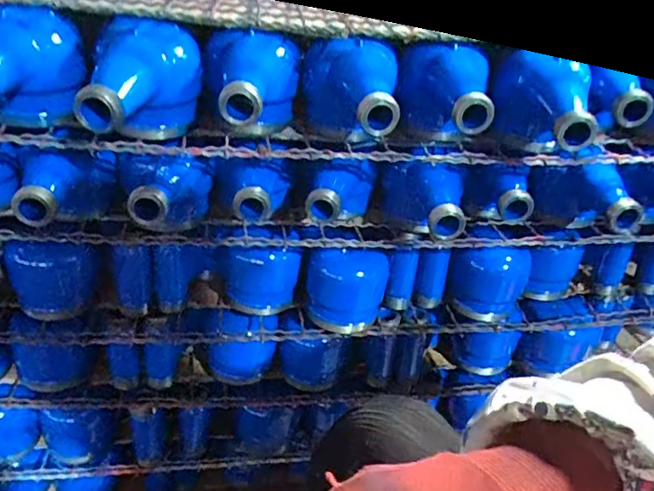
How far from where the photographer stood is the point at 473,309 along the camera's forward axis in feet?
2.025

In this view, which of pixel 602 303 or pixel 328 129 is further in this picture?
pixel 602 303

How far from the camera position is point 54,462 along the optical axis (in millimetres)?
652

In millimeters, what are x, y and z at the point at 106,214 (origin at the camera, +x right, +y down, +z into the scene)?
(-208, -29, 509)

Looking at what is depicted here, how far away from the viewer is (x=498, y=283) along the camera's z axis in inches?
23.73

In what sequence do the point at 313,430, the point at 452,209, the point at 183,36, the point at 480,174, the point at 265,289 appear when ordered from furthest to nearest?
1. the point at 313,430
2. the point at 265,289
3. the point at 480,174
4. the point at 452,209
5. the point at 183,36

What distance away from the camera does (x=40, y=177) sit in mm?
454

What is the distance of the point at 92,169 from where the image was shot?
1.585ft

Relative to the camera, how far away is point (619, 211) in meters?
0.535

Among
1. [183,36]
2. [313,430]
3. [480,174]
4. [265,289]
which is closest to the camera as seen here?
[183,36]

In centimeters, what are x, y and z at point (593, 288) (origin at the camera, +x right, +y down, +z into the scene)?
(33.9, 5.5, 68.6)

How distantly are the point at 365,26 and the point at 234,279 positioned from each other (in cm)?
28.6

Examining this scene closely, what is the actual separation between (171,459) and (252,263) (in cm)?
27.8

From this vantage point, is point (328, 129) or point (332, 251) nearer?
point (328, 129)

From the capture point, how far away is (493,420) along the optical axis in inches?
11.49

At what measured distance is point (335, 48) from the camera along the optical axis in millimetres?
426

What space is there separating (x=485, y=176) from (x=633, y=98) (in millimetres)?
171

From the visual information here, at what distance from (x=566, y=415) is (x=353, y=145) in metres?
0.314

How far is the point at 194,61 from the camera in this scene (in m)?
0.442

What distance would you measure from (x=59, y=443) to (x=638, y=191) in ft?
2.356

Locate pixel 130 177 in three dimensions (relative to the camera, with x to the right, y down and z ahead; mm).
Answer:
(-175, -60, 480)

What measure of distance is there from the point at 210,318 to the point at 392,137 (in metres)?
0.277
